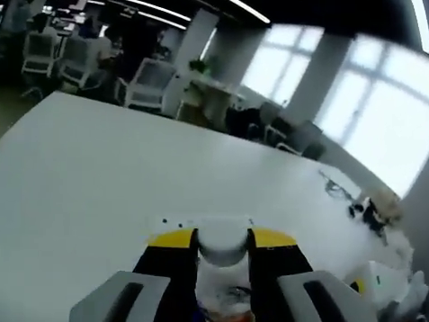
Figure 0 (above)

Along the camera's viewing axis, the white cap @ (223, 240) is 4.3 inches out.
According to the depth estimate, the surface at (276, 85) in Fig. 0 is 131.5 inches from the camera.
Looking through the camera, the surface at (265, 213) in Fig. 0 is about 21.4 inches away.
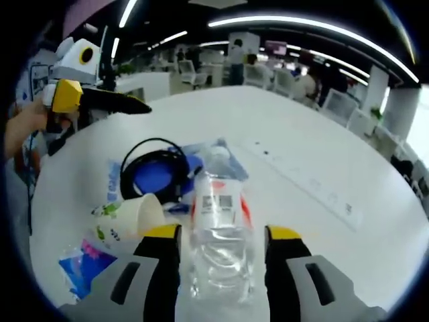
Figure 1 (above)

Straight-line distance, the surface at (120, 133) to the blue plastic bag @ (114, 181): 7.9 inches.
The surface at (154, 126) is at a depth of 12.8 inches.
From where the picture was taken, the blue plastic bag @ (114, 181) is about 6.6 inches away.
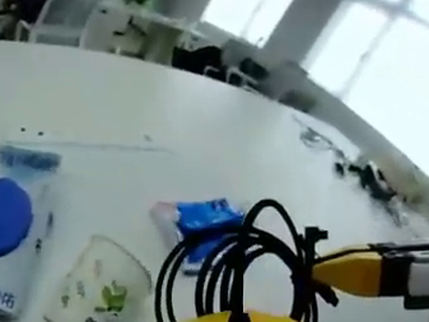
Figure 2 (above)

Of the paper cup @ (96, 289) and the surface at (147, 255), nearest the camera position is the paper cup @ (96, 289).
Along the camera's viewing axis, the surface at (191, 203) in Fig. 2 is 15.1 inches out.
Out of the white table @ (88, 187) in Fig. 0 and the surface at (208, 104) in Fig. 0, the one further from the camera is the surface at (208, 104) in Fig. 0.
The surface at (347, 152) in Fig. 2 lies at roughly 52.8 inches from the camera.
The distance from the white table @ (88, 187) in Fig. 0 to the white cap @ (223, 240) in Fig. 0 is 14.0 inches.
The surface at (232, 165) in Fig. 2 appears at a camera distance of 21.7 inches.
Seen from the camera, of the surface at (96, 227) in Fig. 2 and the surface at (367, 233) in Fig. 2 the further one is the surface at (367, 233) in Fig. 2.
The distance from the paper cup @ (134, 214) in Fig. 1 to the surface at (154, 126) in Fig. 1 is 11.3 inches.
